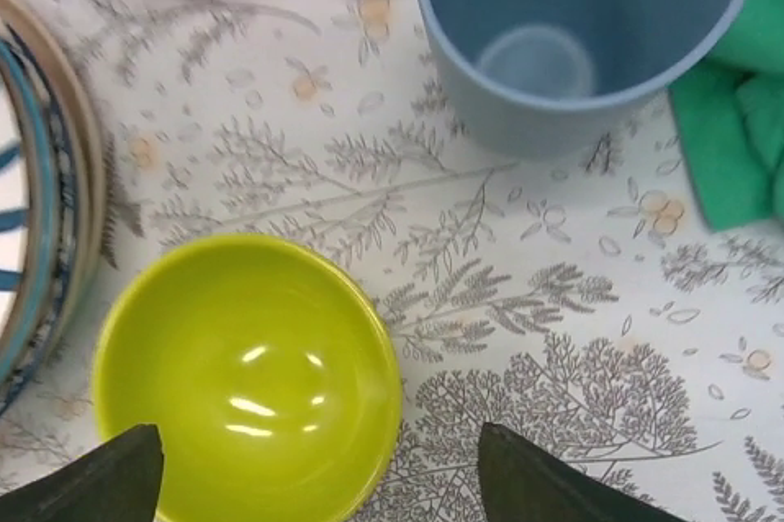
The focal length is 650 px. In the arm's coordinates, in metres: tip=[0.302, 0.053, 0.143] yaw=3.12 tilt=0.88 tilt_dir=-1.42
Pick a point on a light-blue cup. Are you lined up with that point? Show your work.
Light-blue cup: pixel (550, 46)
Going straight down, the gripper lands at: (370, 407)
Gap right in the image ≈ 0.066 m
Gap up in the image ≈ 0.139 m
Image right, in the arm's axes = (cos(yaw), sin(yaw)) = (cos(3.12), sin(3.12)) = (-1.000, 0.022)
Image up, in the arm's axes = (-sin(yaw), cos(yaw)) = (-0.022, -1.000)
Move = gap right × image right + gap up × image up = 0.066 × (-1.000, 0.022) + 0.139 × (-0.022, -1.000) = (-0.069, -0.138) m
New position = tip + move = (0.302, 0.053) + (-0.069, -0.138) = (0.233, -0.085) m
Distance to move = √((-0.069)² + (-0.138)²) = 0.154 m
Lined up (within 0.02 m)? 0.154 ≥ 0.02, so no
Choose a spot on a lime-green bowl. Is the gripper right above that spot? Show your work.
Lime-green bowl: pixel (243, 346)
Going straight down, the gripper lands at: (370, 407)
Gap right in the image ≈ -0.054 m
Gap up in the image ≈ 0.023 m
Image right, in the arm's axes = (cos(yaw), sin(yaw)) = (cos(3.12), sin(3.12)) = (-1.000, 0.022)
Image up, in the arm's axes = (-sin(yaw), cos(yaw)) = (-0.022, -1.000)
Move = gap right × image right + gap up × image up = -0.054 × (-1.000, 0.022) + 0.023 × (-0.022, -1.000) = (0.053, -0.024) m
New position = tip + move = (0.302, 0.053) + (0.053, -0.024) = (0.355, 0.029) m
Distance to move = √(0.053² + (-0.024)²) = 0.058 m
Lined up (within 0.02 m)? 0.058 ≥ 0.02, so no
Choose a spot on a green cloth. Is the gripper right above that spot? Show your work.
Green cloth: pixel (761, 108)
Going straight down, the gripper lands at: (370, 407)
Gap right in the image ≈ 0.130 m
Gap up in the image ≈ 0.102 m
Image right, in the arm's axes = (cos(yaw), sin(yaw)) = (cos(3.12), sin(3.12)) = (-1.000, 0.022)
Image up, in the arm's axes = (-sin(yaw), cos(yaw)) = (-0.022, -1.000)
Move = gap right × image right + gap up × image up = 0.130 × (-1.000, 0.022) + 0.102 × (-0.022, -1.000) = (-0.132, -0.099) m
New position = tip + move = (0.302, 0.053) + (-0.132, -0.099) = (0.170, -0.046) m
Distance to move = √((-0.132)² + (-0.099)²) = 0.165 m
Lined up (within 0.02 m)? 0.165 ≥ 0.02, so no
